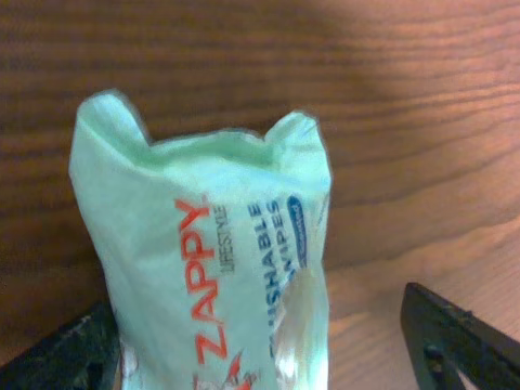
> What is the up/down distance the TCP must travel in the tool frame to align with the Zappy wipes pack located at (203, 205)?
3.9 centimetres up
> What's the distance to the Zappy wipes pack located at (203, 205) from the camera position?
roughly 7.2 centimetres
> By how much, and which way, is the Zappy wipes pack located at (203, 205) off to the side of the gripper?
0.9 centimetres left
